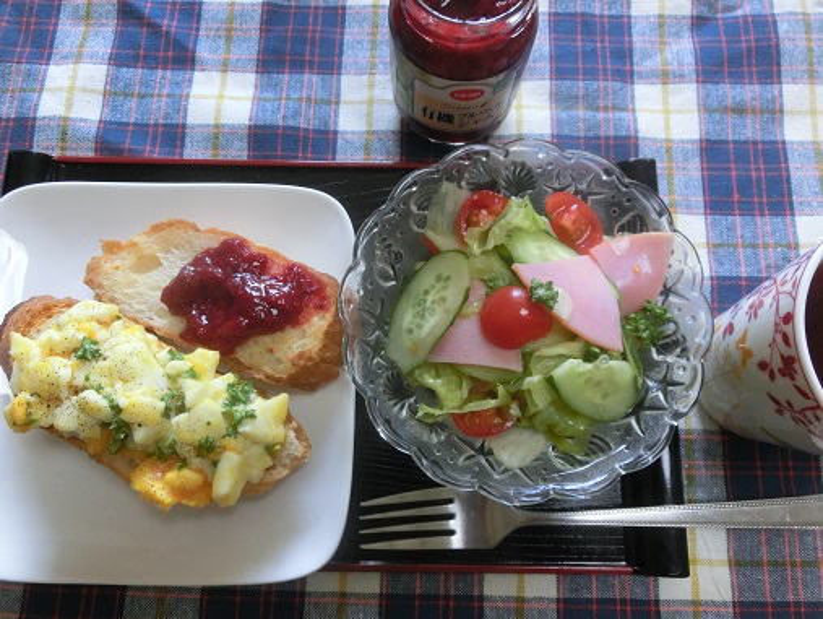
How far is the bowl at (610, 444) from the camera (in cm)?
26.5
